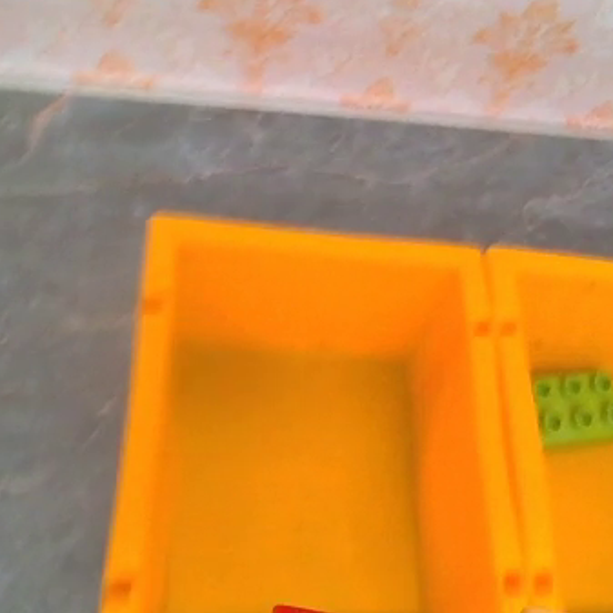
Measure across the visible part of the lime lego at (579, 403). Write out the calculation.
True size ≈ 3.4 cm
Edges: (574, 370), (586, 444)
Apparent size = sqrt((586 - 574)^2 + (444 - 370)^2) = 75 px
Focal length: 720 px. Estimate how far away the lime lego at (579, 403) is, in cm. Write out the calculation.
Distance from the camera = focal length * true size / apparent size = 720 * 3.4 / 75 = 32.6 cm
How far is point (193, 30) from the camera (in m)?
0.36
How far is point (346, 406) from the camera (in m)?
0.31
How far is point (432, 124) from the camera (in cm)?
39.9
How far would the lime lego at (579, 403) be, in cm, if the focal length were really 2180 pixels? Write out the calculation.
Distance from the camera = focal length * true size / apparent size = 2180 * 3.4 / 75 = 98.8 cm
